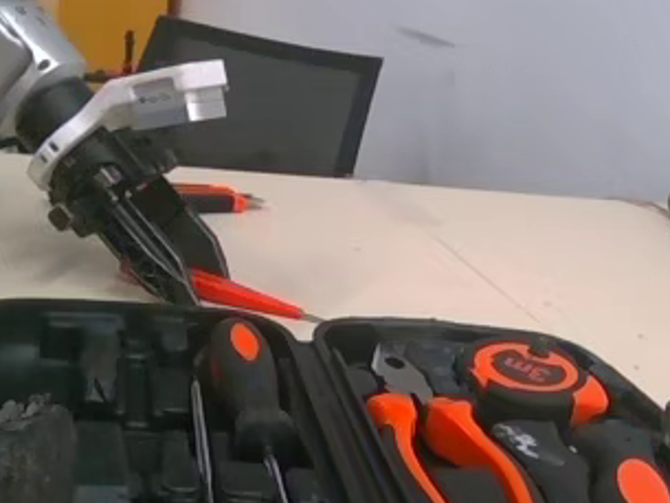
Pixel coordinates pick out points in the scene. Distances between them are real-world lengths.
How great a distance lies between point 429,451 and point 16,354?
0.178 m

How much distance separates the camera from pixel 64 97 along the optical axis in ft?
1.489

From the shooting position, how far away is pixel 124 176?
0.443 meters

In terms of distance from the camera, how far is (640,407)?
37.6 centimetres

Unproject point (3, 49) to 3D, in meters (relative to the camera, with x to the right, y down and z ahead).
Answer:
(-0.168, -0.101, 0.441)

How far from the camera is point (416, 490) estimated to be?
0.967 ft

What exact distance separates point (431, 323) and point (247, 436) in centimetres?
14.6

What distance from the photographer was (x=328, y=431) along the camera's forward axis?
1.035ft

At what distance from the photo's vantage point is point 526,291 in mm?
597

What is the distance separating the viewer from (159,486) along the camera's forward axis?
273 millimetres

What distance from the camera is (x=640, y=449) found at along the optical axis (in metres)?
0.337

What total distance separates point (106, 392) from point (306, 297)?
185 mm

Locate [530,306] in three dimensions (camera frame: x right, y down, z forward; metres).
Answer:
(0.128, 0.037, 0.569)

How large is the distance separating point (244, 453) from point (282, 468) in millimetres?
15

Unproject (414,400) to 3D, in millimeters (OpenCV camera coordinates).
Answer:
(33, 64, 364)

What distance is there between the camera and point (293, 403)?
337mm
